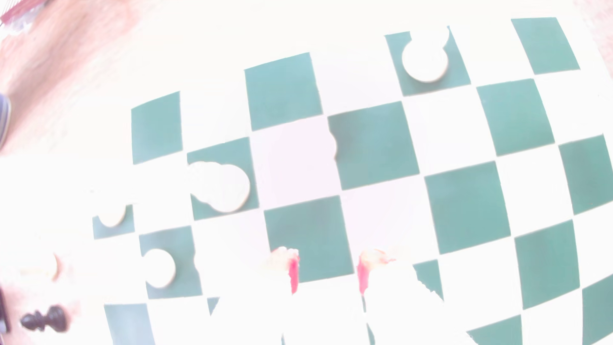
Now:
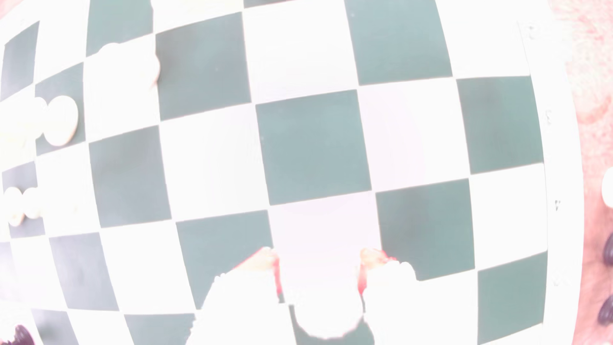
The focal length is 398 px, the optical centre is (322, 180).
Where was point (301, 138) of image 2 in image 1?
[459, 201]
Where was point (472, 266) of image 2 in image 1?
[578, 286]
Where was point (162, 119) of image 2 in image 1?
[343, 189]
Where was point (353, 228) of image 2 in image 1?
[500, 267]
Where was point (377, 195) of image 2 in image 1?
[515, 239]
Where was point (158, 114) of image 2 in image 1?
[339, 185]
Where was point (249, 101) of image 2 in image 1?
[418, 172]
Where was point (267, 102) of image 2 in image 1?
[433, 174]
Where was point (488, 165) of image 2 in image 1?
[585, 207]
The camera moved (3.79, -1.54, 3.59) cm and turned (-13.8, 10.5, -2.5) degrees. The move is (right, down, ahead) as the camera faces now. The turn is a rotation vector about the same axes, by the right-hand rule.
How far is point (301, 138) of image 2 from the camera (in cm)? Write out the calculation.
Match in image 1: (459, 201)
Lens distortion: too large to triangulate
Estimated depth ≈ 13.8 cm
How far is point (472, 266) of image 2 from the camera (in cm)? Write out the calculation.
Match in image 1: (578, 286)
Lens distortion: too large to triangulate
Estimated depth ≈ 14.1 cm
